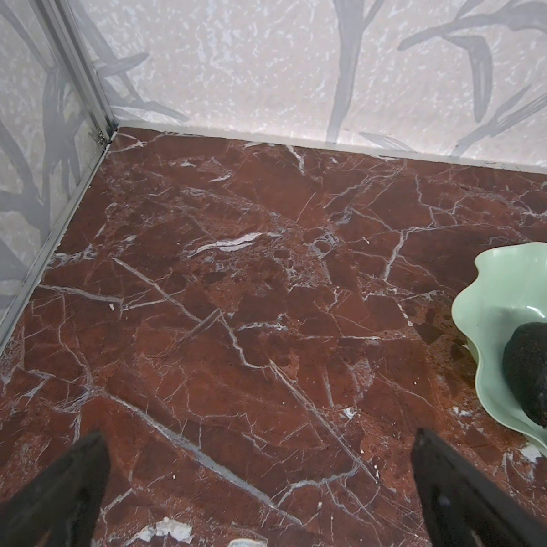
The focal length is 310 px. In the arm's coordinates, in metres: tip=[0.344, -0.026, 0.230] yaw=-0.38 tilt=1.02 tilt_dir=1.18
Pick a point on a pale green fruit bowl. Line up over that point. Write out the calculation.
Pale green fruit bowl: at (510, 265)
Going straight down, the gripper lands at: (252, 467)
Error right in the image ≈ 0.276 m
Error up in the image ≈ 0.171 m
Image right, in the arm's axes = (cos(yaw), sin(yaw)) = (cos(-0.38), sin(-0.38)) = (0.929, -0.371)
Image up, in the arm's axes = (-sin(yaw), cos(yaw)) = (0.371, 0.929)
Move = error right * image right + error up * image up = 0.276 * (0.929, -0.371) + 0.171 * (0.371, 0.929) = (0.320, 0.056) m
New position = tip + move = (0.344, -0.026) + (0.320, 0.056) = (0.664, 0.030) m
Length of the move = sqrt(0.320^2 + 0.056^2) = 0.325 m
Lined up to begin with (within 0.02 m)? 0.325 >= 0.02, so no
